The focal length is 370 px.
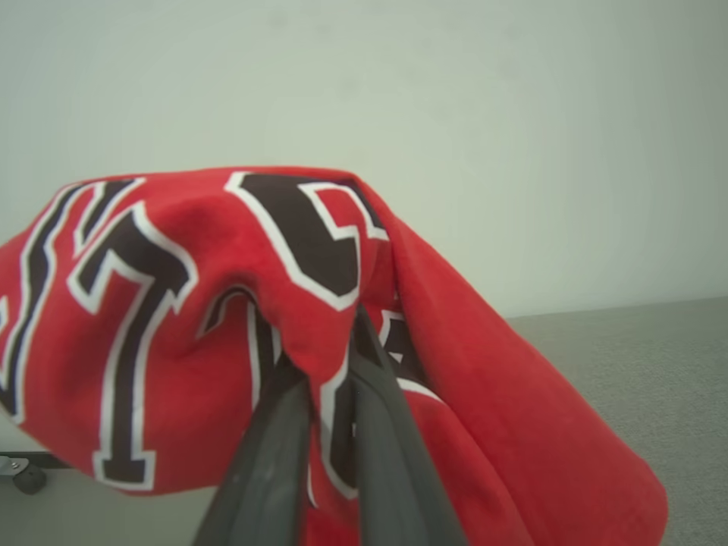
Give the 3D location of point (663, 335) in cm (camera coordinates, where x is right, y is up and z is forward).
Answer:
(35.1, -7.3, 43.8)

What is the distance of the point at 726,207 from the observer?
1.646ft

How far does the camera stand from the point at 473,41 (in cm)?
44.8

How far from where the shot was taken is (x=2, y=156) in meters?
0.522

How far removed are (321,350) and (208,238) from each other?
0.035m

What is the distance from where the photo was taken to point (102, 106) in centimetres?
49.0

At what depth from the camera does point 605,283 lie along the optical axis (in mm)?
561

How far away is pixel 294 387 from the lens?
0.074m

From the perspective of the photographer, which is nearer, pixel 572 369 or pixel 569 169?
pixel 572 369

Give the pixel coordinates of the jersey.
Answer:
(165, 319)

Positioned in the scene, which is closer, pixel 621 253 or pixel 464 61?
pixel 464 61

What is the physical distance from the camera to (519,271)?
56.0 cm

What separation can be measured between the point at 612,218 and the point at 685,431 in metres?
0.312

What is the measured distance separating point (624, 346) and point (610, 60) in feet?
1.079

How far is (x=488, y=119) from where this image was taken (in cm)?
48.3

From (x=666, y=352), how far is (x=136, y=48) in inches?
27.80

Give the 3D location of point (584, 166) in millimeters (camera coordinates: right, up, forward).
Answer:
(285, 137, 500)
